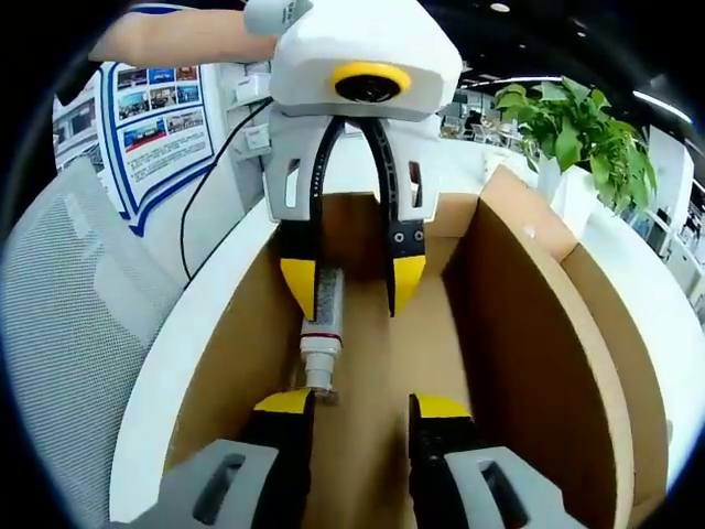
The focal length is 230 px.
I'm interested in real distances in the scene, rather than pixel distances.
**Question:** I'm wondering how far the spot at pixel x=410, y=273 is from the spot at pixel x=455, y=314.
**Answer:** Roughly 0.077m.

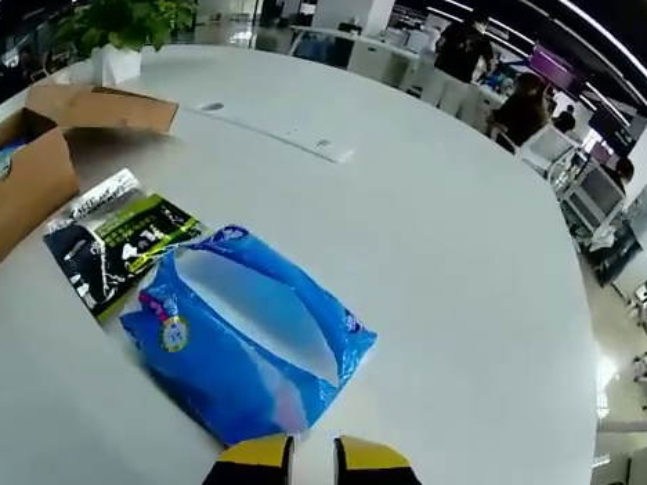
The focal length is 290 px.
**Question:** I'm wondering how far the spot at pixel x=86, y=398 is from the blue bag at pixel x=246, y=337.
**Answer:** Roughly 0.128m.

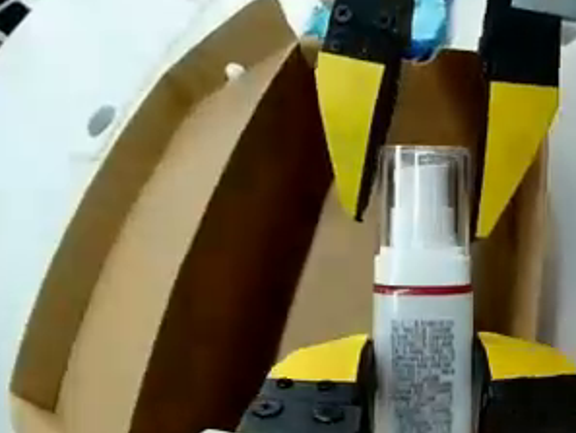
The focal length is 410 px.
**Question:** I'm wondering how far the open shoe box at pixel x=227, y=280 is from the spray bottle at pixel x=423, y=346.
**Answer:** Roughly 0.134m.

